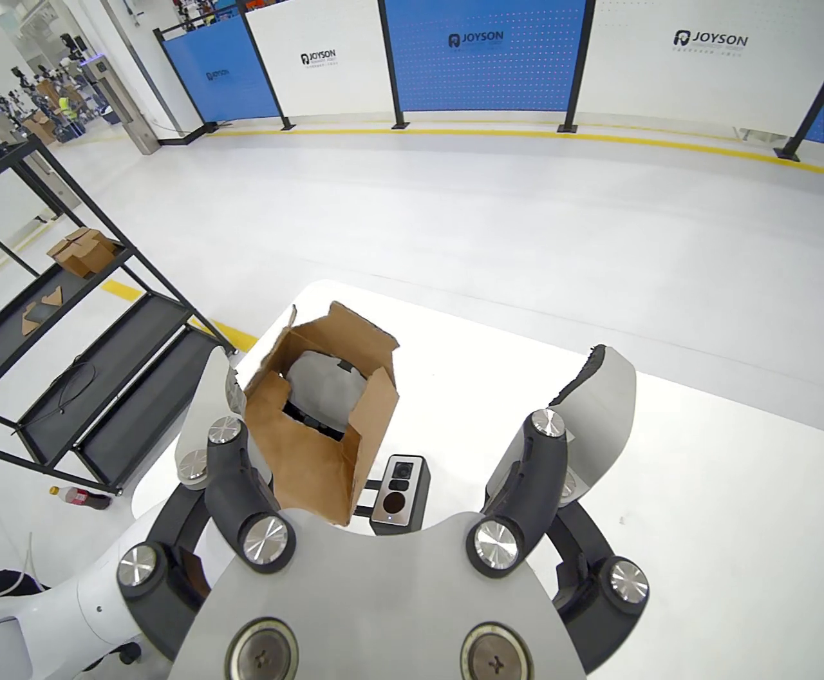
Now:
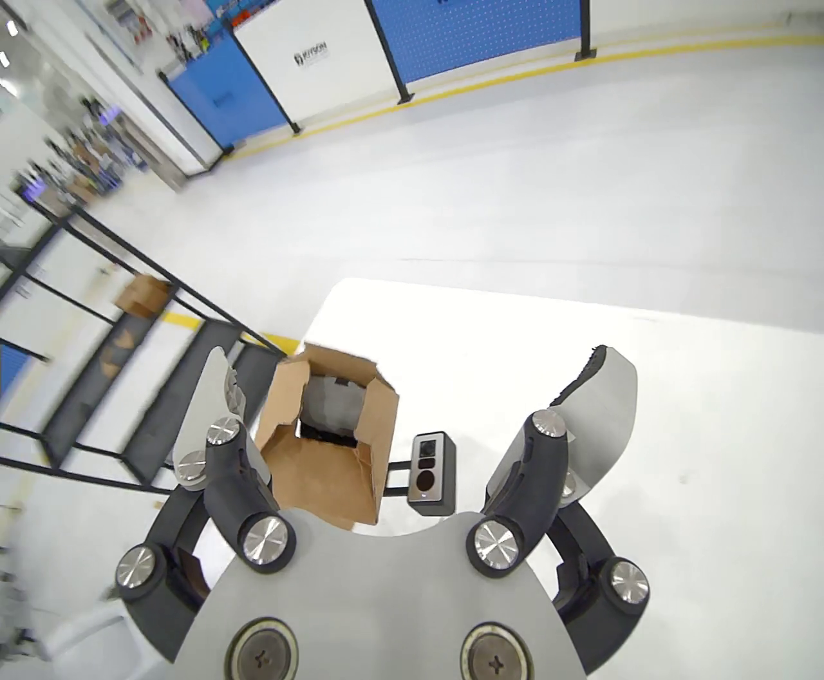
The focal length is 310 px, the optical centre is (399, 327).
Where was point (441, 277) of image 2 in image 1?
[409, 298]
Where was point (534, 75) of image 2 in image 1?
[522, 135]
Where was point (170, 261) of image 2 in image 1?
[123, 223]
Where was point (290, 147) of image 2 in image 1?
[277, 140]
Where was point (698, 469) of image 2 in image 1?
[637, 511]
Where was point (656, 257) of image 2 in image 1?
[604, 318]
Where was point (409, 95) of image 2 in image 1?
[405, 123]
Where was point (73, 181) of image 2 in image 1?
[30, 116]
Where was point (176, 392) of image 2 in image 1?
[99, 366]
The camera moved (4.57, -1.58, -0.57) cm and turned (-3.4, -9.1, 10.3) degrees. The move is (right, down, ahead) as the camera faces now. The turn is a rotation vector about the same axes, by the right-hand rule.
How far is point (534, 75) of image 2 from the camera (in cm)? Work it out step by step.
Match in image 1: (522, 135)
Lens distortion: too large to triangulate
Depth by eye: about 208.9 cm
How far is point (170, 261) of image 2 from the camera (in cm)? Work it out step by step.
Match in image 1: (123, 223)
Lens distortion: too large to triangulate
Depth by eye: about 285.6 cm
